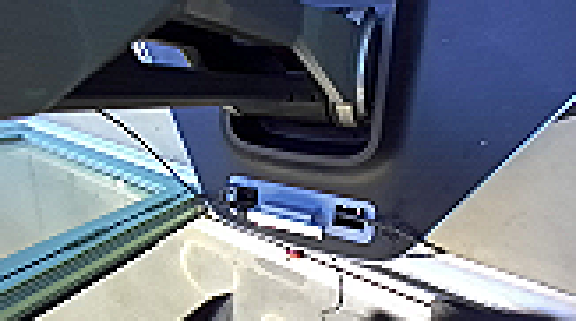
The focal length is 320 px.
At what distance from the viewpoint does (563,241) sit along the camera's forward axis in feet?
1.831

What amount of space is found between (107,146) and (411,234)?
1.172 meters

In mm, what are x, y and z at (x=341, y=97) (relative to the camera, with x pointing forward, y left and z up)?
(314, -52, 62)

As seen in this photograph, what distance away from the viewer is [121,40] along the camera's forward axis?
0.389ft

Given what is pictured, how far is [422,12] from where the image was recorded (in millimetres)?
349

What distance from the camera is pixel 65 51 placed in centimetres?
10.4

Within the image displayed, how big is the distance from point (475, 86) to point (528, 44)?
60 mm

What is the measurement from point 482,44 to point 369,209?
8.79 inches

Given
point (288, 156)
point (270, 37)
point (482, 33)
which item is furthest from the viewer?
point (288, 156)

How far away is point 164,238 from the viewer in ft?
2.853

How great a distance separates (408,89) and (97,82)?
1.044ft

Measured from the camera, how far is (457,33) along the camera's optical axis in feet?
1.121

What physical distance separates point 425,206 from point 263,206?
225 mm

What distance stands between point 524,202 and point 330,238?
0.384 meters

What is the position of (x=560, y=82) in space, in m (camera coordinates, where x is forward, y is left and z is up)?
(0.317, -0.270, 0.077)

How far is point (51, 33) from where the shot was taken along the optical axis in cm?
9.9

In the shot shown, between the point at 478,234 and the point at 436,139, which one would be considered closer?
the point at 436,139

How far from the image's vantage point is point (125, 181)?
1078 mm

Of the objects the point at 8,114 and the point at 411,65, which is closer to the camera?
the point at 8,114

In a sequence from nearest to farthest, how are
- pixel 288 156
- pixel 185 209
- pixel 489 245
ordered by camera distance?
pixel 288 156 < pixel 489 245 < pixel 185 209

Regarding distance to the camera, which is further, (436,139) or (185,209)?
(185,209)

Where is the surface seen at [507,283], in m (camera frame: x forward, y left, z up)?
(0.611, -0.420, -0.238)

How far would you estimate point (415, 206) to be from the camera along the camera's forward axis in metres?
0.389
